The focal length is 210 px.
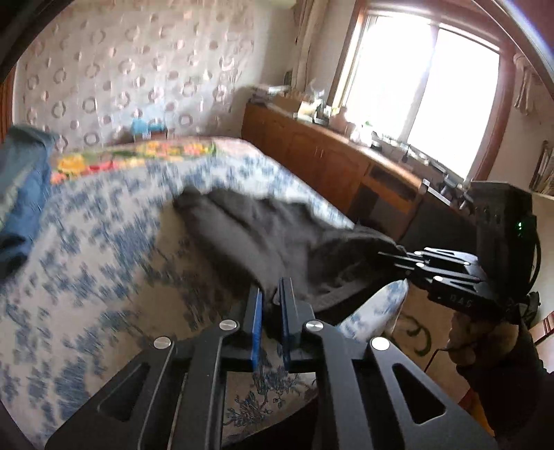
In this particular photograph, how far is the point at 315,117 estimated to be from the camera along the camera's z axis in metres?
1.763

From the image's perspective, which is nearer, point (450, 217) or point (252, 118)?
point (450, 217)

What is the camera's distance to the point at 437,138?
1196 millimetres

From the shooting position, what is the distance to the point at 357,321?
9.25 inches

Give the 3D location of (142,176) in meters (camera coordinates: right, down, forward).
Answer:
(-0.261, -0.120, 0.368)

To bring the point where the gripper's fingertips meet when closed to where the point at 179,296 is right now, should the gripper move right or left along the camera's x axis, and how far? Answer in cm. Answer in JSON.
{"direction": "left", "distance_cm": 9.7}

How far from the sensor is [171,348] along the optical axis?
0.061 m

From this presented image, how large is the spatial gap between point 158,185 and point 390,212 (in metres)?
1.541

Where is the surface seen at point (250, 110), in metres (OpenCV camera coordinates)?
(-0.229, -1.346, 2.048)

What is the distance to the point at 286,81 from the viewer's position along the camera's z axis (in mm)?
2025

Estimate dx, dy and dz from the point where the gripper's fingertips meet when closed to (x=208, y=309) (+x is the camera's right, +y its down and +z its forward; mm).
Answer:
(-65, 42, 75)

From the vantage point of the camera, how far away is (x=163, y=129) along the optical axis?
1.639m

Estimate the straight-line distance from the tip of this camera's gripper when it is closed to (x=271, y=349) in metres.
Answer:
0.095

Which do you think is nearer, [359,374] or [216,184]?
[359,374]

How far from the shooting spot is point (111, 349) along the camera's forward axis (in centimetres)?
13.8

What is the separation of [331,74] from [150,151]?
5.777ft

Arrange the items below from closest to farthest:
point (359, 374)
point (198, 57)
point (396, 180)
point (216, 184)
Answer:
point (359, 374) < point (216, 184) < point (396, 180) < point (198, 57)

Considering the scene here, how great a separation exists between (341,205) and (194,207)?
1399mm

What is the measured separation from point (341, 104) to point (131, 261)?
2.159 metres

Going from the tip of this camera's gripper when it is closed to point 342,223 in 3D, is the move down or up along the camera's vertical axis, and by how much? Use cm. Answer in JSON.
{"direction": "up", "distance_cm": 5.8}

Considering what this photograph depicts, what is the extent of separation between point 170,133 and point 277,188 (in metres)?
1.915

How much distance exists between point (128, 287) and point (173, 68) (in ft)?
6.883

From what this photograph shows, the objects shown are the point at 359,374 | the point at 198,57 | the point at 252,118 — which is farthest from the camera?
the point at 252,118

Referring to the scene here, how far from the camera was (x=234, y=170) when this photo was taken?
471 mm

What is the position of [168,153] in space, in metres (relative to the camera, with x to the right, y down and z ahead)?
(-0.615, -0.491, 1.117)

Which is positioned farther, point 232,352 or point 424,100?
point 424,100

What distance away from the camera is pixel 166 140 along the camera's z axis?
126.2 centimetres
